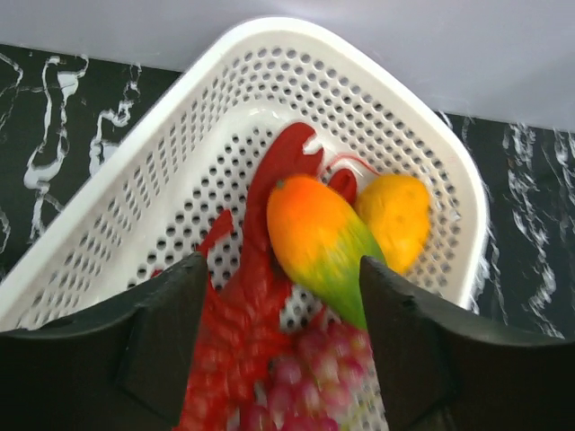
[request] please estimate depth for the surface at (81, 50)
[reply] I'd estimate 27.0 cm.
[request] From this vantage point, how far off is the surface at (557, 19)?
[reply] Somewhere near 28.3 cm.
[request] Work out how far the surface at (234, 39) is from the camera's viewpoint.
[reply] About 22.4 cm.
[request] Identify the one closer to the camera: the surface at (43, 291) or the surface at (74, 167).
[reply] Going with the surface at (43, 291).
